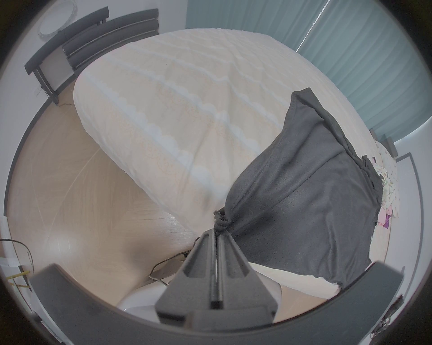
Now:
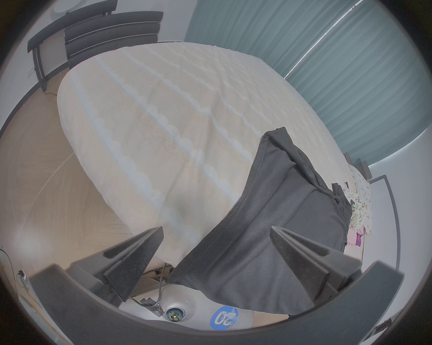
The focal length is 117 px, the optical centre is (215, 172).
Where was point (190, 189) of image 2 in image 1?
[218, 147]
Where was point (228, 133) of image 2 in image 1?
[249, 98]
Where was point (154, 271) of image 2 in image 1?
[183, 254]
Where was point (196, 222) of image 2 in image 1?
[227, 180]
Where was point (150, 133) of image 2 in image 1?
[172, 102]
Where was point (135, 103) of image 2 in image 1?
[154, 81]
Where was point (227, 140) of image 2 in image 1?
[249, 104]
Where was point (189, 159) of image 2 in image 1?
[213, 120]
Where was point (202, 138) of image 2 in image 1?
[224, 102]
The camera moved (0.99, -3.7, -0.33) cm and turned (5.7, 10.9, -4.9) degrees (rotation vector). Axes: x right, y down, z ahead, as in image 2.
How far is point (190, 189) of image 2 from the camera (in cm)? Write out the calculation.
Match in image 1: (218, 147)
Lens distortion: small
Without the rotation = (218, 147) rotated by (-5.7, -10.9, 4.9) degrees = (197, 158)
Parallax in y = 158 − 189 = -31 px
Pixels from centre = 158 − 172 = -14 px
Depth = (focal length × move down − pixels from centre × move ahead) ÷ parallax = (117 × (-3.7) − (-14) × (-0.33)) ÷ (-31) = (-432.9 − 4.62) ÷ (-31) = -437.52 ÷ (-31) = 14.1 cm
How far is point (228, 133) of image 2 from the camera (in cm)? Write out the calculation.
Match in image 1: (249, 98)
Lens distortion: too large to triangulate
Depth ≈ 20.1 cm
